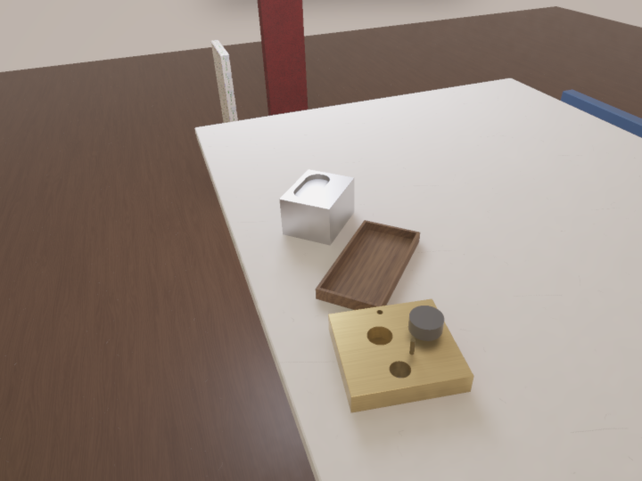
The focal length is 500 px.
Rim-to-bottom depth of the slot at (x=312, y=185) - 1.1 cm
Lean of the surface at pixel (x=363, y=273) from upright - 90 degrees
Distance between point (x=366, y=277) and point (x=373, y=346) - 16.2 cm
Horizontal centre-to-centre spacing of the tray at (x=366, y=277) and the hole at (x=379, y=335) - 17.1 cm
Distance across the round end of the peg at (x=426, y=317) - 4.3 cm
